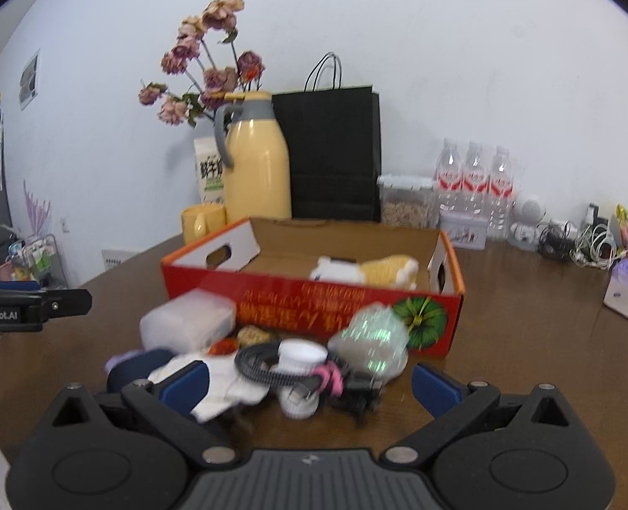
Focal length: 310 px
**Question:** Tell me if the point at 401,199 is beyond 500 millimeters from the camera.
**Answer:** yes

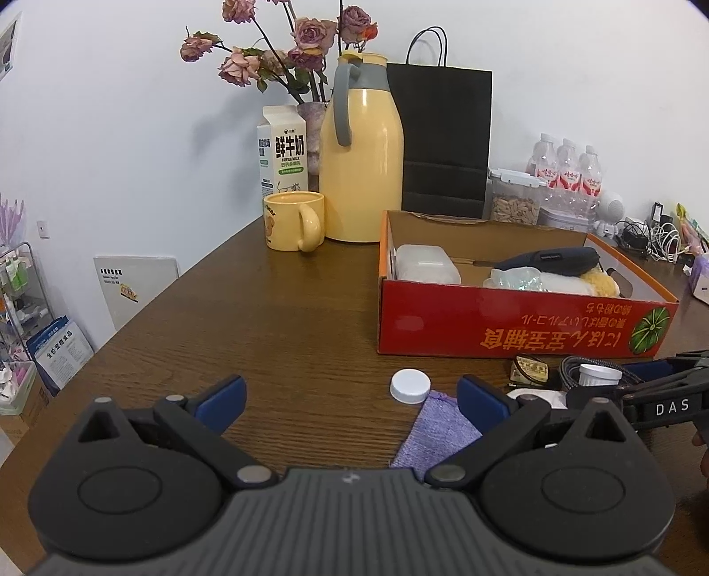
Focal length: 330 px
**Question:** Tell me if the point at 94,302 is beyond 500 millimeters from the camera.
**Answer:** yes

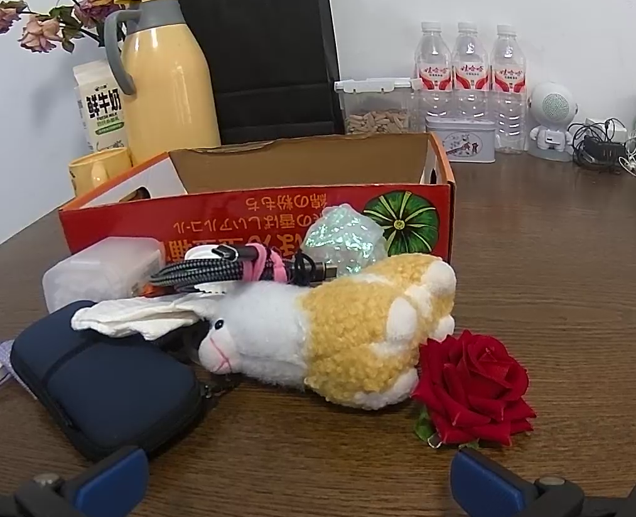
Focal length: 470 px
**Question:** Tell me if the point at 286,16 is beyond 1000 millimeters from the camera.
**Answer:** no

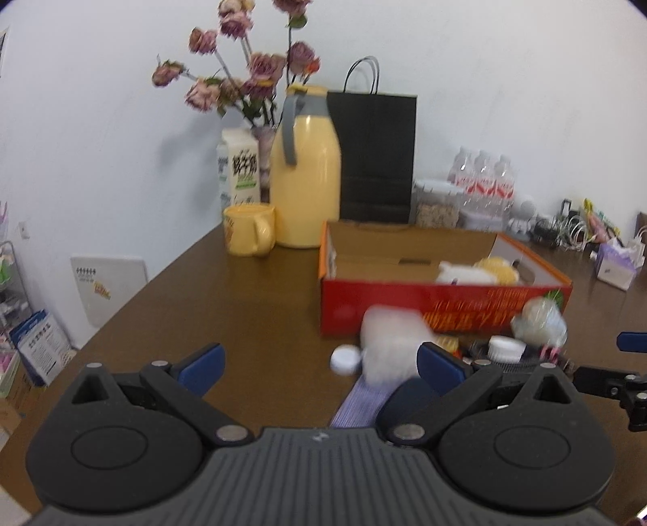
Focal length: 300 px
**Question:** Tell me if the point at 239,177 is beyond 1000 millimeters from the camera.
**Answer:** no

